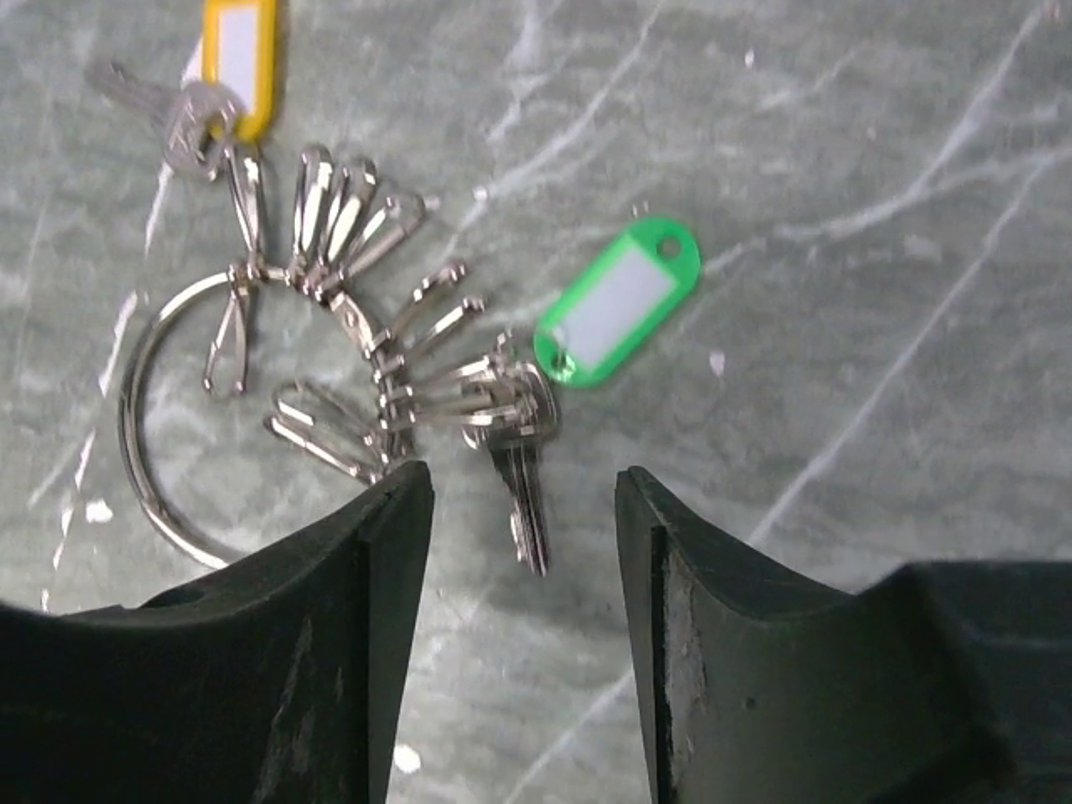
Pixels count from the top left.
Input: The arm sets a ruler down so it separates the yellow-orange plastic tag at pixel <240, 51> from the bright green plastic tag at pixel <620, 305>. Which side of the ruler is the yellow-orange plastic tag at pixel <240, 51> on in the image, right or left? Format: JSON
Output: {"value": "left"}
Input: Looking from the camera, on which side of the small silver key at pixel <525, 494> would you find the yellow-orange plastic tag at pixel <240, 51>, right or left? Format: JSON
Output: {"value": "left"}
